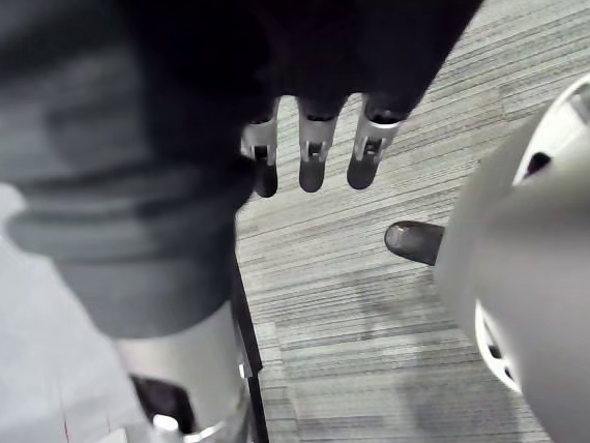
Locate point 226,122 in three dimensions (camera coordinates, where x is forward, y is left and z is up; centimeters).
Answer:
(5.2, 1.1, 1.7)

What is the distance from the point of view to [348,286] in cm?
60.8

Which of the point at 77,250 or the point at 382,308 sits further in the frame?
the point at 382,308

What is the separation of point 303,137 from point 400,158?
485mm

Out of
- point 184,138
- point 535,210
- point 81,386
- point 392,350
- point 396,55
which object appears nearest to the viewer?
point 184,138

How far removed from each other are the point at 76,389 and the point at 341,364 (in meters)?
0.434

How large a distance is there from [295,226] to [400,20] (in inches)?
23.27

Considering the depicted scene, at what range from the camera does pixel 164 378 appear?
0.195 ft

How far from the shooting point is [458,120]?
55.8 centimetres

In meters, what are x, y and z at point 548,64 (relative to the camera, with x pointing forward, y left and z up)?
(0.518, -0.412, 0.255)

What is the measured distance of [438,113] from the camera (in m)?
0.570

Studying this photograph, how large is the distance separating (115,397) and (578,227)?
0.472m

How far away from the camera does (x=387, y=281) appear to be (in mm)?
583

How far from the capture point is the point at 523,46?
20.92 inches

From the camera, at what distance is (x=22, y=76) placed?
37 millimetres

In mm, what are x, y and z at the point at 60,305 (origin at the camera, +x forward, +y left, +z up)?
(352, 268, -96)

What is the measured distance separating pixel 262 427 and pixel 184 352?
0.706m

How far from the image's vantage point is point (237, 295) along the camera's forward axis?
0.682m

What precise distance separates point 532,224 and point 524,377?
51 millimetres

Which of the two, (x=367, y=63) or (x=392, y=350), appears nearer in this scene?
(x=367, y=63)

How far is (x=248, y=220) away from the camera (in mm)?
694

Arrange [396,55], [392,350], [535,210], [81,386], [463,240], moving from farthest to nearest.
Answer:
[392,350] → [81,386] → [463,240] → [535,210] → [396,55]

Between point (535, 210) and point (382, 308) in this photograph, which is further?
point (382, 308)
